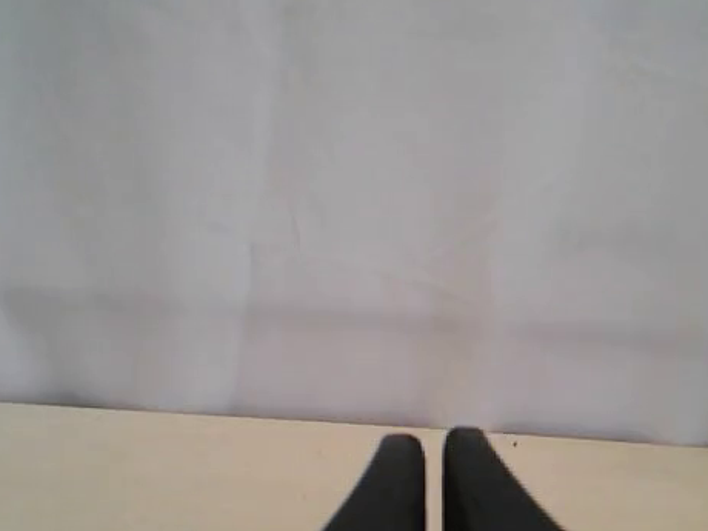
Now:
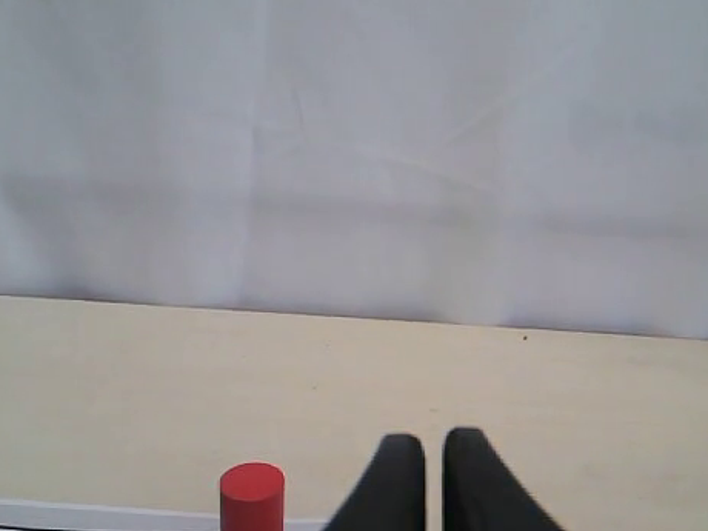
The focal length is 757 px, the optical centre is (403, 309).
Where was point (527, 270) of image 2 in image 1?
[516, 376]
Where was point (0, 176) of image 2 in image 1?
[2, 285]
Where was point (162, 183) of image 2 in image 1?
[160, 292]
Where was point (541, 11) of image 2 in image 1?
[524, 136]
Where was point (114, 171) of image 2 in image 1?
[114, 281]
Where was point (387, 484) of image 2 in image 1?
on the gripper
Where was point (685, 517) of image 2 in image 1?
out of view
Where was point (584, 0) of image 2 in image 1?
[563, 126]
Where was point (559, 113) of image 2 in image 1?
[543, 228]
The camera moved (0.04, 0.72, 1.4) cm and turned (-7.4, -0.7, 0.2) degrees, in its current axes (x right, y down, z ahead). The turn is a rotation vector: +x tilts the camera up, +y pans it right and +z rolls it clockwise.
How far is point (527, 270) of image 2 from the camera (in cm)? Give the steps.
In image 1: (516, 376)
Lens distortion: small
With the camera's turn undone = (516, 376) rotated by (7.4, 0.7, -0.2) degrees = (525, 278)
Shift in y = 278 - 270 = 8 px, too small to triangulate
Depth: about 71.9 cm
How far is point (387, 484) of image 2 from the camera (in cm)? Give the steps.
In image 1: it moves with the camera, so can't triangulate
Depth: about 9.7 cm
